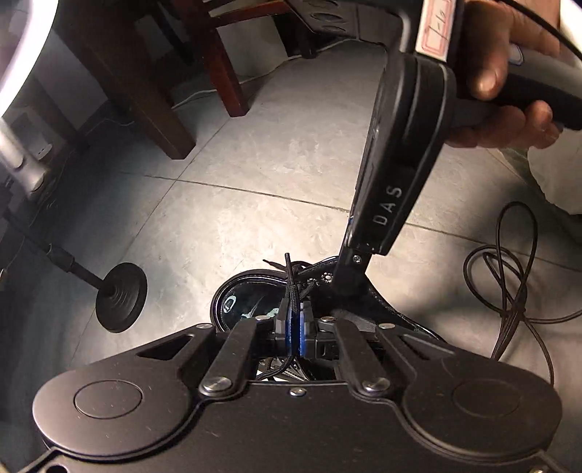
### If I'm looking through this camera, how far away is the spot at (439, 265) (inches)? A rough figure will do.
Somewhere near 10 inches.

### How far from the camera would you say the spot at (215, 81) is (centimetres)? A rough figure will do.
Looks like 46 centimetres.

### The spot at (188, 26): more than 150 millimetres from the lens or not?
Yes

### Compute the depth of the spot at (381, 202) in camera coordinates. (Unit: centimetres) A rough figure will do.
About 10 centimetres.

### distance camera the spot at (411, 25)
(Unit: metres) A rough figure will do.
Around 0.07 metres.

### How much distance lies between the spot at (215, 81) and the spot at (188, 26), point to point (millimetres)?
The distance is about 136 millimetres.

